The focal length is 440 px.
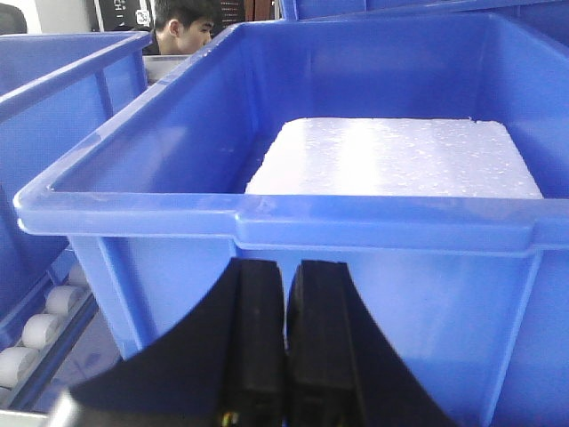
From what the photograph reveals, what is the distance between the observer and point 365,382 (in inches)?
2.94

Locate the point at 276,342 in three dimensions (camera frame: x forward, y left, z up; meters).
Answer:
(0.086, -0.001, -0.029)

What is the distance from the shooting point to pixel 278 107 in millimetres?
647

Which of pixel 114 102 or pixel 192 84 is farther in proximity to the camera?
pixel 114 102

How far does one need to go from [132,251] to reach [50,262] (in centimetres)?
23.6

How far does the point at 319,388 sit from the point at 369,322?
0.022m

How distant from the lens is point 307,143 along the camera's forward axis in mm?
465

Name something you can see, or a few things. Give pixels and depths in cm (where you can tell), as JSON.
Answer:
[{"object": "blue crate", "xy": [356, 231], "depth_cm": 17.4}, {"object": "white foam block", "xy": [400, 156], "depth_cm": 42.3}, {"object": "person", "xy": [182, 21]}]

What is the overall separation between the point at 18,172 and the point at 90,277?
184 millimetres

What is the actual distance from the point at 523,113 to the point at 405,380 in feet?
1.470

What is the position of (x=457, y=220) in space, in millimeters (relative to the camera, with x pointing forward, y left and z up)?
(171, -71, -10)

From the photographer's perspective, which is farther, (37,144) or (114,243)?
(37,144)

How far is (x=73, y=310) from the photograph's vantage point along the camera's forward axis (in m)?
0.379

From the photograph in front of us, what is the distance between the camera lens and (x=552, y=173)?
1.243 feet

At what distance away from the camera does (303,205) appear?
18.0 cm

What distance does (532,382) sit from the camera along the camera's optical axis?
238 millimetres

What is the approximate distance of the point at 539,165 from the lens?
0.404 meters

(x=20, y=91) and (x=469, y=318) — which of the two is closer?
(x=469, y=318)
